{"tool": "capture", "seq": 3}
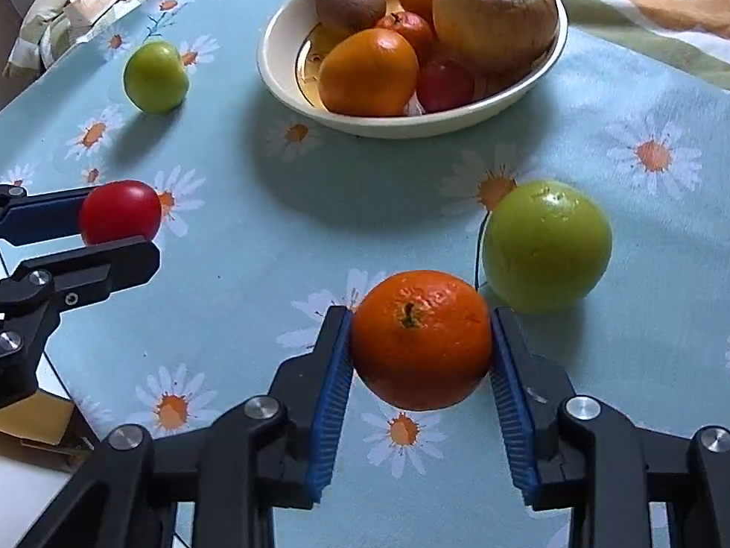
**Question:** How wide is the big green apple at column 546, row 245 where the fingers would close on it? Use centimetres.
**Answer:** 5.2 centimeters

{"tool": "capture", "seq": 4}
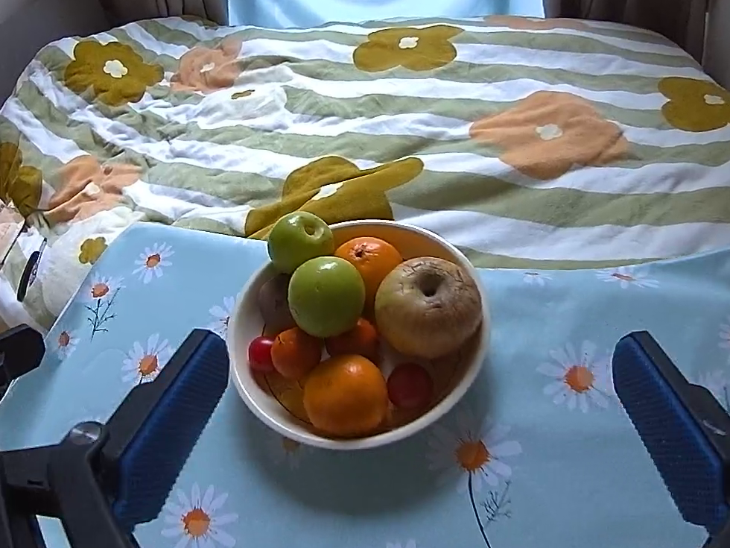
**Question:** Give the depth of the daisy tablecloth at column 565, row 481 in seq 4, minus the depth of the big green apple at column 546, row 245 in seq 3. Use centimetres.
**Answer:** 8.4 centimeters

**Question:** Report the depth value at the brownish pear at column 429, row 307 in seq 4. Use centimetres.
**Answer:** 28.5 centimeters

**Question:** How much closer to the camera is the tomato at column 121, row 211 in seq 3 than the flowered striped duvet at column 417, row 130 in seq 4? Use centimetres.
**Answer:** 71.9 centimeters

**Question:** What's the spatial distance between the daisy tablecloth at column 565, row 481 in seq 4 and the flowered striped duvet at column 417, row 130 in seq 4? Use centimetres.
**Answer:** 69.1 centimeters

